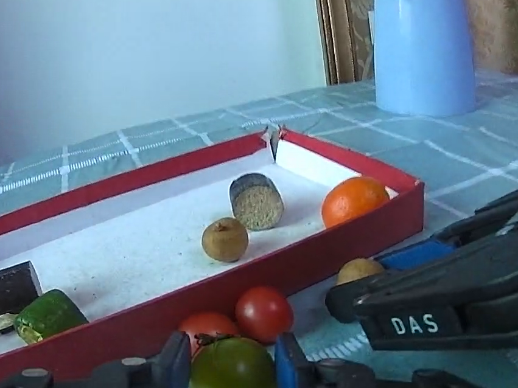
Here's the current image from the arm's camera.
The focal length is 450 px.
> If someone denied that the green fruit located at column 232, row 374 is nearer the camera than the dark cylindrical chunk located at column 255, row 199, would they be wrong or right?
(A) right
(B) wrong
B
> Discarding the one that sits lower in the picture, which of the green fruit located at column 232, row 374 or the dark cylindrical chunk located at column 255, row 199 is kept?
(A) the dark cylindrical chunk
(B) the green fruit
A
